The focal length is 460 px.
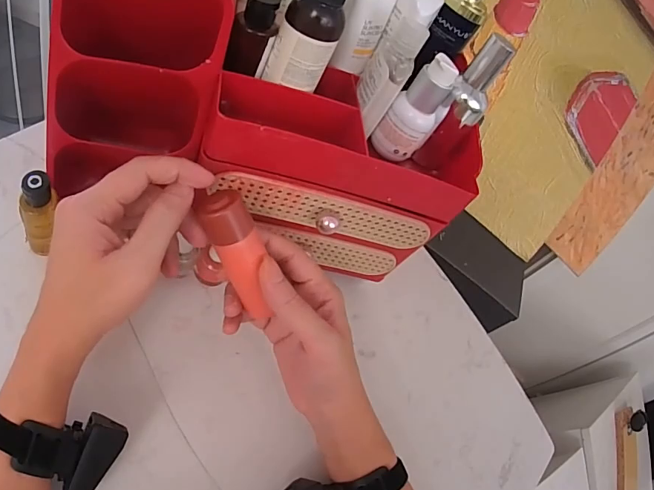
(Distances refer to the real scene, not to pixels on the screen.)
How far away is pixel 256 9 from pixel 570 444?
3.541 ft

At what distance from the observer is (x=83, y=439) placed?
0.832 ft

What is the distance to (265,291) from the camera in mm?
302

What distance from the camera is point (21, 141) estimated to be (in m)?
0.393

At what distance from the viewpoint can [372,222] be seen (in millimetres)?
379

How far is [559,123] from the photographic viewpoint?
75.0 cm

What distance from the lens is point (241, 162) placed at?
0.320m

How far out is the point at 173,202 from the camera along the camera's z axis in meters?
0.262

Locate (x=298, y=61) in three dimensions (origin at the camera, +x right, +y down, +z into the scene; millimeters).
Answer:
(-14, -131, 309)

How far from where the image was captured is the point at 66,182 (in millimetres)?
334

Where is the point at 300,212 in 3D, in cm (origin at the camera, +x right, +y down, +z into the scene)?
(-2.1, -2.6, 36.5)

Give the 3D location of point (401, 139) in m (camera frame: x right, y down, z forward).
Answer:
(0.064, -0.086, 0.365)

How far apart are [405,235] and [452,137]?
0.100 meters

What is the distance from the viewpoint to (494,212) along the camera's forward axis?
0.827 meters

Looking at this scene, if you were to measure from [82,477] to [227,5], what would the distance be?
13.43 inches
